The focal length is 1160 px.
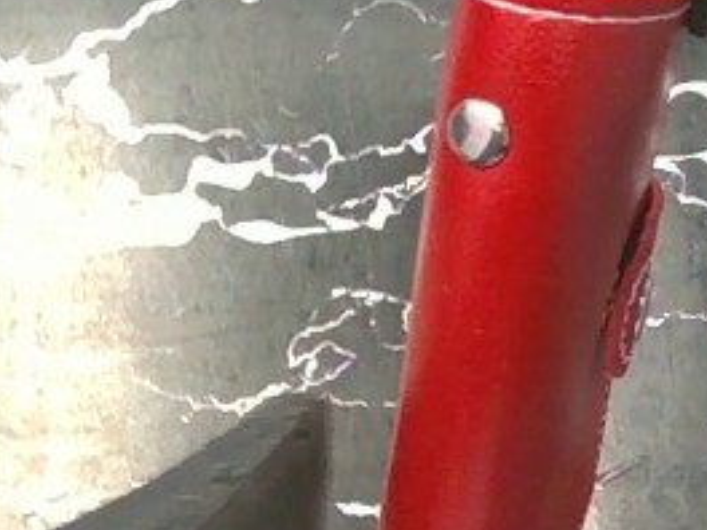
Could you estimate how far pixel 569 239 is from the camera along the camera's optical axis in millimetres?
115

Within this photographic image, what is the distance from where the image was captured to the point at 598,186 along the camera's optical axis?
11.3 centimetres

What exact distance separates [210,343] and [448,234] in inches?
6.20

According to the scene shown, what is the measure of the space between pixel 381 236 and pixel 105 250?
0.061 meters

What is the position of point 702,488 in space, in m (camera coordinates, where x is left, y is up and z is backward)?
(-0.084, -0.054, -0.269)

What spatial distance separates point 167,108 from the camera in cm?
28.2

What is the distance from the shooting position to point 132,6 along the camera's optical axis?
28.8cm

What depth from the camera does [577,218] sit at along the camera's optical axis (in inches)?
4.49

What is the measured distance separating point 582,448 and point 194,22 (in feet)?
0.609

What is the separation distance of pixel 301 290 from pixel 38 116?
0.070 metres

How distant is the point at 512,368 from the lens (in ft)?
0.396

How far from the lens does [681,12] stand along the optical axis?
0.114m

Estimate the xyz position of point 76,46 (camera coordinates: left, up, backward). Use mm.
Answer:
(62, 50, -284)

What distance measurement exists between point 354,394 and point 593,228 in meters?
0.158

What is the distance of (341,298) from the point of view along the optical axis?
0.899 ft

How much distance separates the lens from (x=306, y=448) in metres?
0.141

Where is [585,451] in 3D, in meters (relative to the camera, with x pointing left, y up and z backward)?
(-0.027, -0.022, -0.134)
